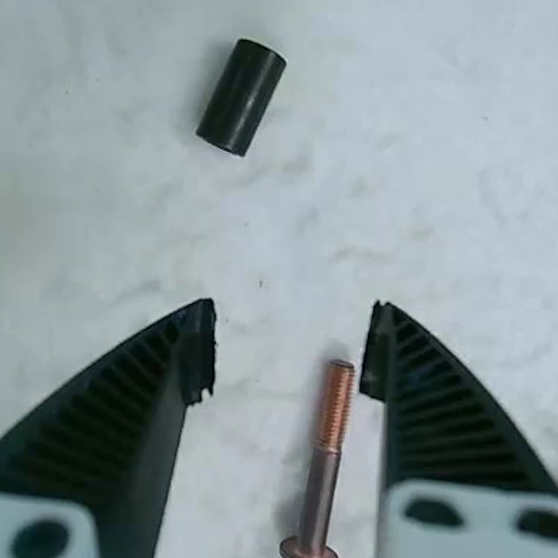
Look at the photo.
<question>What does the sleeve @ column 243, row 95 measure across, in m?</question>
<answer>I'd say 0.017 m.</answer>
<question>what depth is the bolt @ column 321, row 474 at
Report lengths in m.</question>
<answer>It's 0.218 m away.</answer>
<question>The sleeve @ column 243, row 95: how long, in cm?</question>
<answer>Roughly 3.4 cm.</answer>
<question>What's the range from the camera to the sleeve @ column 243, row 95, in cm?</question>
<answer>It's roughly 19.9 cm from the lens.</answer>
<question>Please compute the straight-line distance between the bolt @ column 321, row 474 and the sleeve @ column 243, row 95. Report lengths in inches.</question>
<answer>Around 5.1 in, point to point.</answer>
